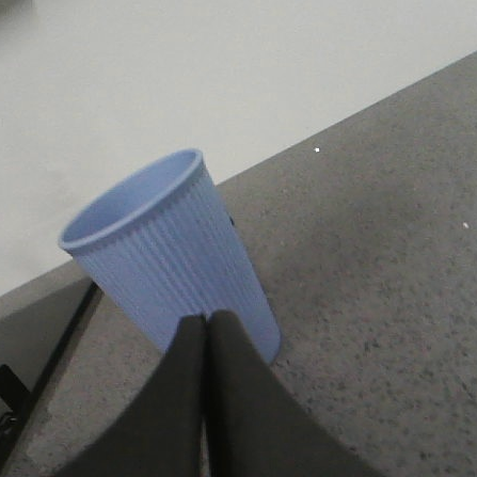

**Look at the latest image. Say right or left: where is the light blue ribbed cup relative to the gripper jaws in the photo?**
left

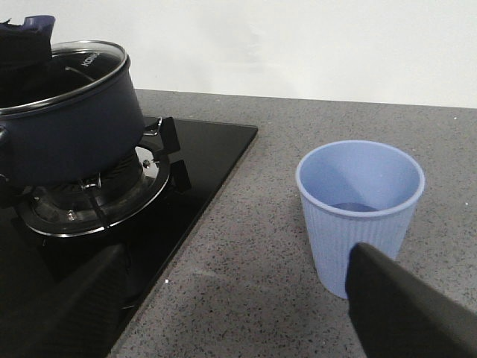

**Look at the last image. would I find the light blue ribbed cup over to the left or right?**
right

